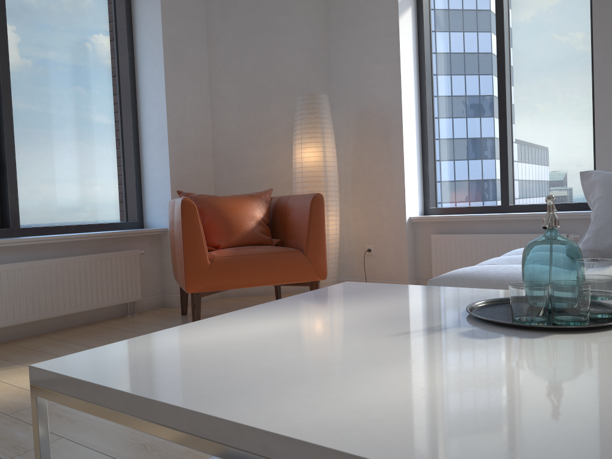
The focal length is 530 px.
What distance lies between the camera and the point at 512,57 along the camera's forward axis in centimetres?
401

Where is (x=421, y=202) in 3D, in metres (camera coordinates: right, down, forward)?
(0.94, -0.22, 4.33)

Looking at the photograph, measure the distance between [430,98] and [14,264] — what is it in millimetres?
3269

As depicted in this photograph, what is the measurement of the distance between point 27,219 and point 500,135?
11.2 ft

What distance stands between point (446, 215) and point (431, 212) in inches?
10.7

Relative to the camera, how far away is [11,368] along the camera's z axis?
2.54 m

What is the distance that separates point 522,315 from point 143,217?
353 cm

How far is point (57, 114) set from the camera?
12.2 ft

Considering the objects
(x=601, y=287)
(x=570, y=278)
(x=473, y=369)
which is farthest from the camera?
(x=570, y=278)

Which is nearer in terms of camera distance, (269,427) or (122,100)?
(269,427)

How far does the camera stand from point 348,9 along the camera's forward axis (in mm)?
4281

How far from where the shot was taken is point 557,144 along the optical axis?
386cm

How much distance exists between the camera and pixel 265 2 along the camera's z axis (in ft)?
14.2

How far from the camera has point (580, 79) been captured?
12.3ft

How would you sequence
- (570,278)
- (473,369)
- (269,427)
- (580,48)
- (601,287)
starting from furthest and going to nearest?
(580,48)
(570,278)
(601,287)
(473,369)
(269,427)

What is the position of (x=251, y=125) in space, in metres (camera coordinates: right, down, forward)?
(-0.44, -0.85, 4.34)

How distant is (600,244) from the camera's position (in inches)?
89.1

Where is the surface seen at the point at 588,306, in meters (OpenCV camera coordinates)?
(0.56, 0.15, 1.05)

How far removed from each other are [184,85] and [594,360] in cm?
375

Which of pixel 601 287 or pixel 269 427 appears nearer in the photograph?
pixel 269 427

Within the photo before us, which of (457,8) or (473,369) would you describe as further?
(457,8)

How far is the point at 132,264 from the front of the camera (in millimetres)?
3715

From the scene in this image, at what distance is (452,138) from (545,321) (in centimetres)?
346
